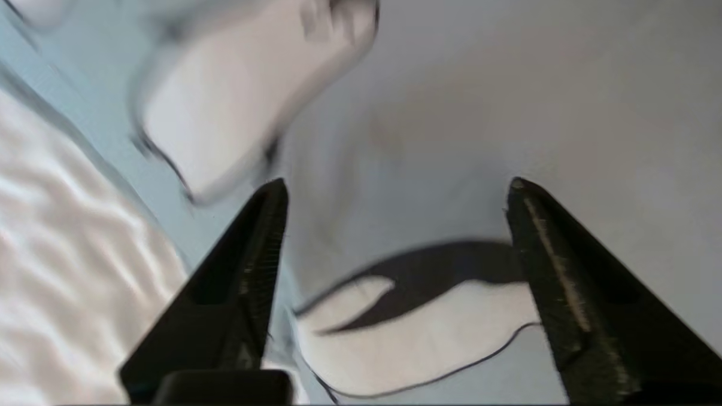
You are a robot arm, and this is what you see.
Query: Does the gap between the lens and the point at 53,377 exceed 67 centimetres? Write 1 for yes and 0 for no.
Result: 0
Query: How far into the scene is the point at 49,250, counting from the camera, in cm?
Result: About 31.1 centimetres from the camera.
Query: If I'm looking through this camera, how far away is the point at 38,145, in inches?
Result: I'd say 12.4 inches.
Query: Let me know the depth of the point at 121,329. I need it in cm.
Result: Close to 30.7 centimetres.
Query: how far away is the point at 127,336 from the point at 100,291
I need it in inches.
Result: approx 1.6 inches
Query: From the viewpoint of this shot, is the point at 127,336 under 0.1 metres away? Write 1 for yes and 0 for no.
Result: 0
